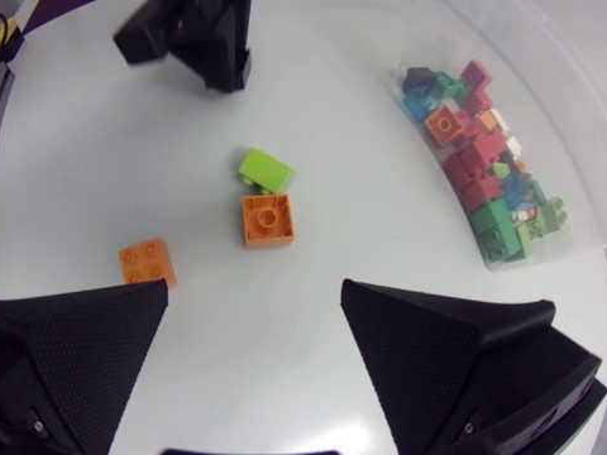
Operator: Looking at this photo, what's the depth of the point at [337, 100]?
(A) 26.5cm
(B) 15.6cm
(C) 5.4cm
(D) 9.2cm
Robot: A
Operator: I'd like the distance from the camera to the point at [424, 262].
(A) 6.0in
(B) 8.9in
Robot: B
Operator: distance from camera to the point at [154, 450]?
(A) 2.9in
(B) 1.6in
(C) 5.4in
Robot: C
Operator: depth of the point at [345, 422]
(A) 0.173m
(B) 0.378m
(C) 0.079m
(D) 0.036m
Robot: A
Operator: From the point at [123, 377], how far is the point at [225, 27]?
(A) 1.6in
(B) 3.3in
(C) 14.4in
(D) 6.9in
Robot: D
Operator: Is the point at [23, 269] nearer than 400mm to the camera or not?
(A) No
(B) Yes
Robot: B
